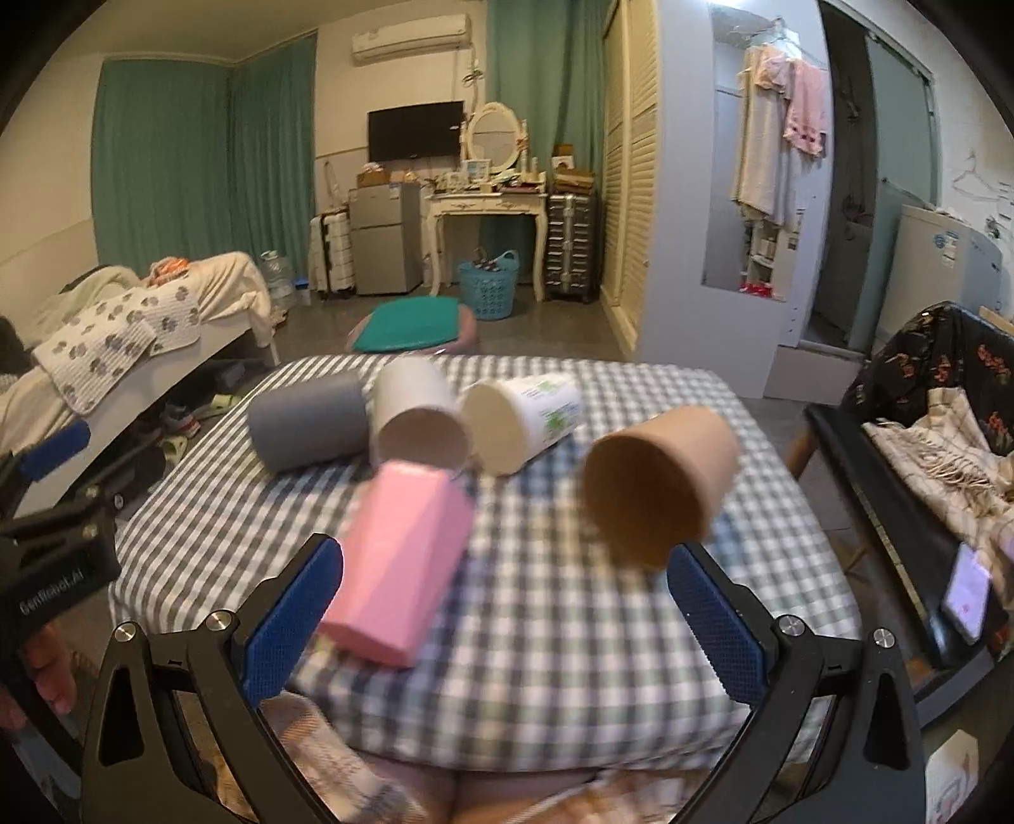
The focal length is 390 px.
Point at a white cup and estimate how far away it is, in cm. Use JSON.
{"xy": [515, 419], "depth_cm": 26.5}
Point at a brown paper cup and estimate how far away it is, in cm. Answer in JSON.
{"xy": [660, 479], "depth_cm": 27.3}
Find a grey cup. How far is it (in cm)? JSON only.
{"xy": [311, 421], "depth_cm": 26.9}
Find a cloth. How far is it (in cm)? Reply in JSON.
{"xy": [558, 659], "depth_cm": 17.1}
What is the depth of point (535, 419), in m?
0.269
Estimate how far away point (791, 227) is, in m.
0.970
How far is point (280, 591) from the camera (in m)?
0.075
